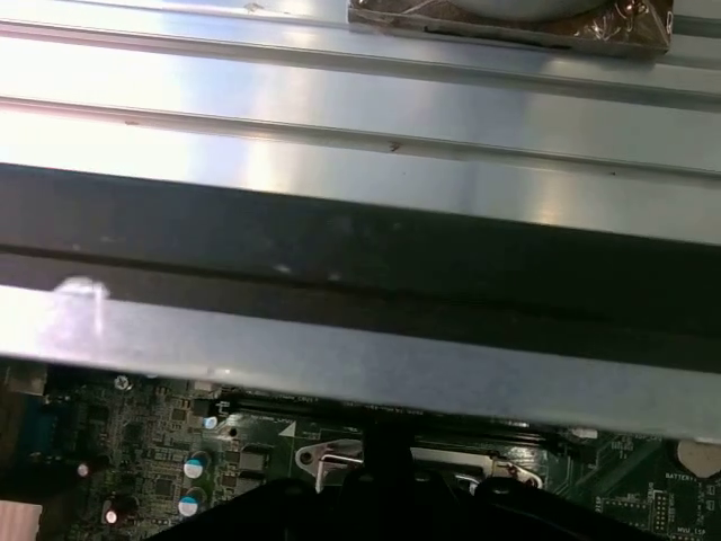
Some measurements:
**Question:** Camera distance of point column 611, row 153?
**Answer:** 22.4 cm

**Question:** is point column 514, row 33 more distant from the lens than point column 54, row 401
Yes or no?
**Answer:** yes

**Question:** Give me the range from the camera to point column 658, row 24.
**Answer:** 21.8 cm

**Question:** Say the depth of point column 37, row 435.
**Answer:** 18.3 cm

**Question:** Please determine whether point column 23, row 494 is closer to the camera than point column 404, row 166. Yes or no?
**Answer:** yes

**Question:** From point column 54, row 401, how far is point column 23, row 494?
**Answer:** 3.7 cm

